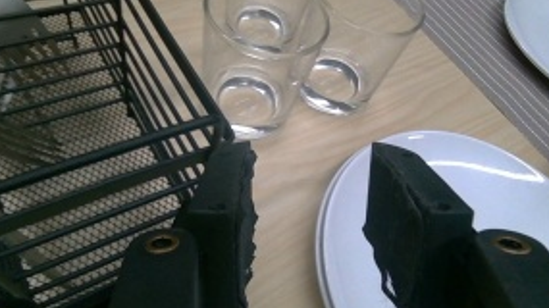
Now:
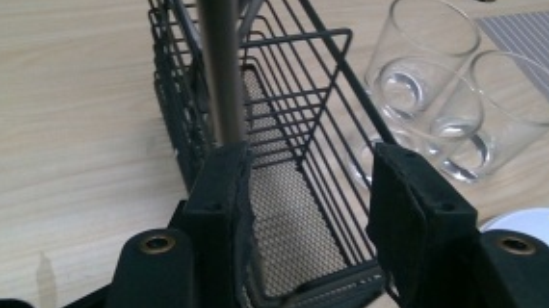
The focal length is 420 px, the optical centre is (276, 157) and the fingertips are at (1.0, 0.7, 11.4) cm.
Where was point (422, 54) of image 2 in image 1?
out of view
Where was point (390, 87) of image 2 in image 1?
[247, 24]
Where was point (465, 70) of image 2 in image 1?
out of view
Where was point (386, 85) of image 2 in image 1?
[241, 23]
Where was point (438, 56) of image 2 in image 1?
out of view
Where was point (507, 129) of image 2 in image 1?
[369, 49]
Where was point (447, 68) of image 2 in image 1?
out of view
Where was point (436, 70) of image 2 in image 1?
out of view
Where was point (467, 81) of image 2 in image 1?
out of view
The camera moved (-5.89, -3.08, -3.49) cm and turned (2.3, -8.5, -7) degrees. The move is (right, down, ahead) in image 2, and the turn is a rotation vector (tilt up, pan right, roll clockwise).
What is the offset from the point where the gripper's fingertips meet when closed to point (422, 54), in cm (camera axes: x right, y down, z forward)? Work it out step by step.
Same point in image 1: out of view, so can't triangulate
Depth by eye ≈ 30.5 cm
Right of the camera = (x - centre x) · depth / focal length = (422 - 276) · 30.5 / 420 = 10.6 cm
Down from the camera = (y - centre y) · depth / focal length = (54 - 157) · 30.5 / 420 = -7.5 cm
Offset = (right, down, depth) - fingertips = (10.6, -7.5, 30.5) - (1.0, 0.7, 11.4) = (9.6, -8.2, 19.1) cm
Would the fingertips close on that exact spot? no
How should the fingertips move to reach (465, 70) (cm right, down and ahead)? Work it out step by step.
Same point in image 1: out of view, so can't triangulate
Depth by eye ≈ 29.9 cm
Right of the camera ≈ 13.6 cm
Down from the camera ≈ -6.3 cm
Offset = (right, down, depth) - fingertips = (13.6, -6.3, 29.9) - (1.0, 0.7, 11.4) = (12.6, -7.0, 18.5) cm
Would the fingertips close on that exact spot? no
